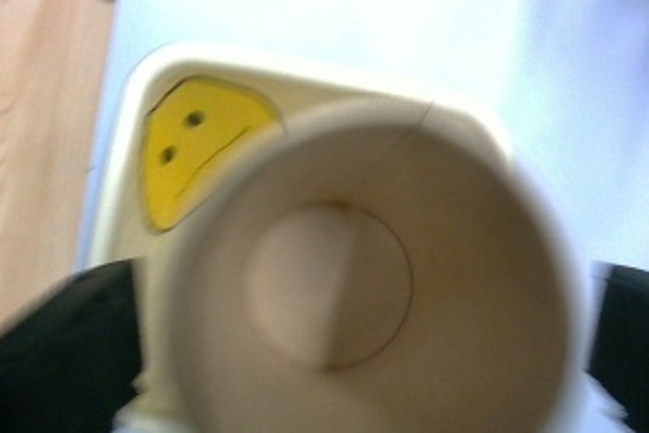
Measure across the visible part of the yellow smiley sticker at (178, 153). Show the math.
Actual size ≈ 6.5 cm
Endpoints: (142, 190), (243, 88)
Size in pixels = √((243 − 142)² + (190 − 88)²) = 144 px
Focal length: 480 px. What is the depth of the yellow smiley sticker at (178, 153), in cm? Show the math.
Depth = focal length × actual size ÷ size in pixels = 480 × 6.5 ÷ 144 = 21.7 cm
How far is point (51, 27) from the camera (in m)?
0.35
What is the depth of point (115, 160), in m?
0.19
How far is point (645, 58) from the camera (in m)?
0.34
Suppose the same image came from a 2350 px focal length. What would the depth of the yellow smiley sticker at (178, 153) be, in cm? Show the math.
Depth = focal length × actual size ÷ size in pixels = 2350 × 6.5 ÷ 144 = 106.1 cm
